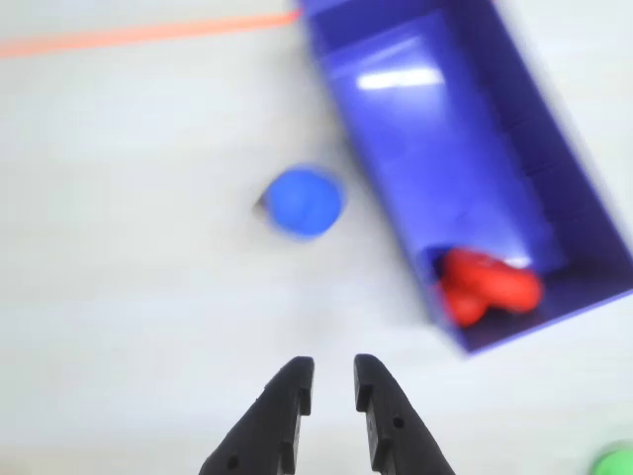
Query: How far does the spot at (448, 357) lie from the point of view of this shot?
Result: From the lens, the spot at (448, 357) is about 10.4 inches away.
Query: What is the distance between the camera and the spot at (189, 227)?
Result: Seen from the camera, the spot at (189, 227) lies at a depth of 11.5 inches.
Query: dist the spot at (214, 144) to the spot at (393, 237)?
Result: From the spot at (214, 144) to the spot at (393, 237) it is 6.9 inches.
